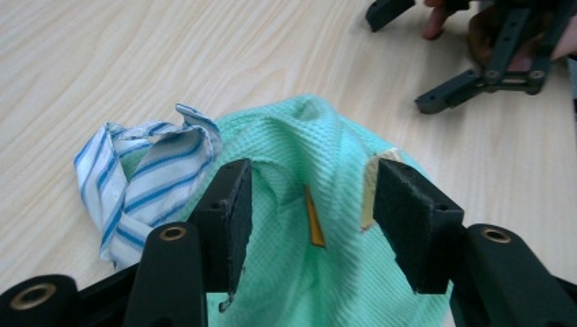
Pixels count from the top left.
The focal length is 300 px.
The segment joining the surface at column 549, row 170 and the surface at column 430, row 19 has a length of 15.6cm.
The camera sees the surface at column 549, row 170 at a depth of 21.8cm.
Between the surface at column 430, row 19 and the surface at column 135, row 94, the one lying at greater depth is the surface at column 430, row 19.
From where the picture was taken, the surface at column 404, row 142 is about 21.1cm away.
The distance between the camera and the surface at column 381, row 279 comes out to 16.0cm.
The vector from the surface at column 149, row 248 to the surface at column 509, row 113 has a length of 28.1cm.
